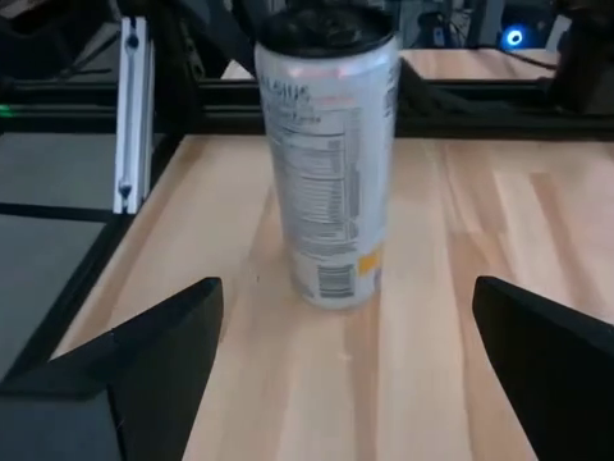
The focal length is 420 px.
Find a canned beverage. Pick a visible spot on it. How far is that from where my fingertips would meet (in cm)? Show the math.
Where the fingertips would meet: at (359, 299), depth ≈ 10.9 cm
Canned beverage: at (328, 45), depth ≈ 14.9 cm
Ahead = object depth - fingertip depth = 14.9 - 10.9 = 4.0 cm
Right of the fingertips ≈ -0.7 cm
Down from the fingertips ≈ -8.4 cm
Total distance = √(ahead² + right² + down²) = √(4.0² + (-0.7)² + (-8.4)²) = 9.3 cm
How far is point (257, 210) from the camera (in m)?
0.321
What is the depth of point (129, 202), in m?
0.323
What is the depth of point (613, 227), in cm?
28.6
